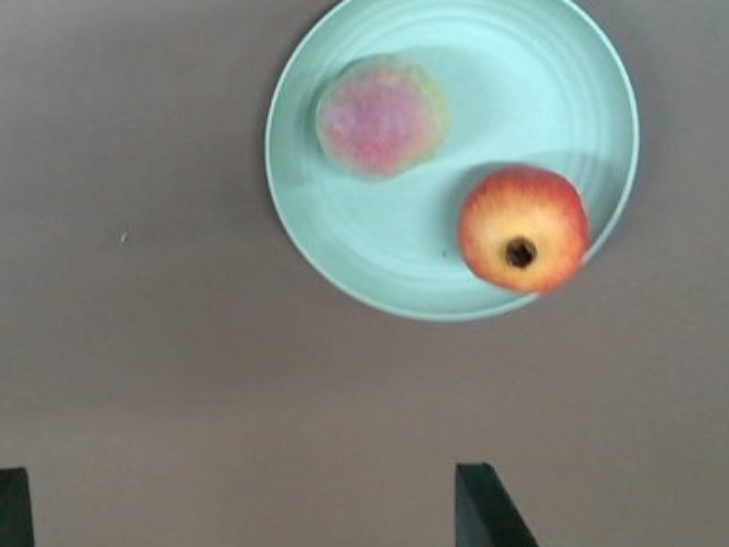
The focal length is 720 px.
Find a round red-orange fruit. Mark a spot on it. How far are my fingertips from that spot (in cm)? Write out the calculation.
Where the fingertips would meet: pixel (243, 477), depth ≈ 16.4 cm
Round red-orange fruit: pixel (523, 229), depth ≈ 40.1 cm
Forward = object depth − fingertip depth = 40.1 − 16.4 = 23.7 cm
Right of the fingertips ≈ 14.0 cm
Down from the fingertips ≈ -5.2 cm
Distance = √(forward² + right² + down²) = √(23.7² + 14.0² + (-5.2)²) = 28.0 cm
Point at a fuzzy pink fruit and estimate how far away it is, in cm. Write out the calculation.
Location: (380, 118)
Edges: (320, 146), (438, 87)
Size in the image = √((438 − 320)² + (146 − 87)²) = 132 px
Physical size ≈ 7.5 cm
Depth = focal length × physical size / size in the image = 720 × 7.5 / 132 = 40.9 cm
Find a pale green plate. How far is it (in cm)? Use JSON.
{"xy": [510, 73], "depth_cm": 44.0}
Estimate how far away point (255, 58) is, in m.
0.464
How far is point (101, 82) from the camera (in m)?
0.484
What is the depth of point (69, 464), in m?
0.603
